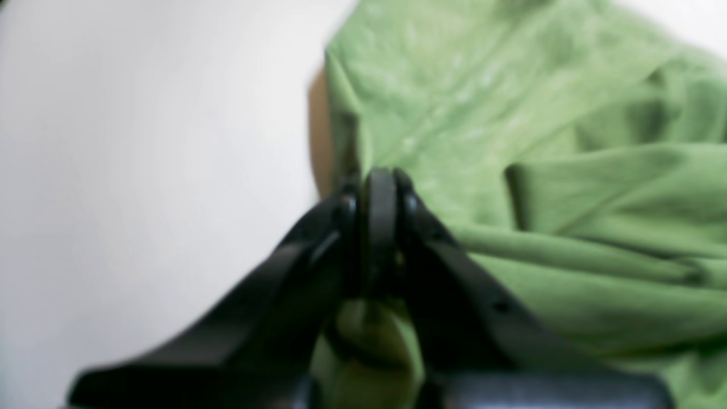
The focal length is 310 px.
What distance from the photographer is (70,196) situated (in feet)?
0.429

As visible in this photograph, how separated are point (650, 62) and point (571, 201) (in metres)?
0.104

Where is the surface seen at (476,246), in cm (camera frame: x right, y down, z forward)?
(4.6, 1.7, 13.3)

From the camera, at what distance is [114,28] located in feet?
0.499

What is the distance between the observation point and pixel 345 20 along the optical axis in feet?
0.546

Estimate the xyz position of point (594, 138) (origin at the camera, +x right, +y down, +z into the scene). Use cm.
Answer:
(11.6, -3.5, 15.8)

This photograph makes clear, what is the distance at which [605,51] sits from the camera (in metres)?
0.170

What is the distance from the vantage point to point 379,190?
0.106 meters

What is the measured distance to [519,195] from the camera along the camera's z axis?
0.146 metres

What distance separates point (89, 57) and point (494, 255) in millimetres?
212

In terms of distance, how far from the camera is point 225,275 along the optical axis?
0.424 feet

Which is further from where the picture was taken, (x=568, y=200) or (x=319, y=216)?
(x=568, y=200)

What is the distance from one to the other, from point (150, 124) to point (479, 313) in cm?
15.9

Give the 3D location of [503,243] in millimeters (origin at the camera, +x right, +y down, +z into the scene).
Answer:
(58, 15, 133)

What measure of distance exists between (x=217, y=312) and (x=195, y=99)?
0.412 ft

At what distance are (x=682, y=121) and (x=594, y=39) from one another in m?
0.064

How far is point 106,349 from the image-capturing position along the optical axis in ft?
0.389

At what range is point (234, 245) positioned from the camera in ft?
0.435

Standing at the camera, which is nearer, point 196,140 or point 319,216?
point 319,216

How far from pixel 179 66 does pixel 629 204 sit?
22.5 centimetres
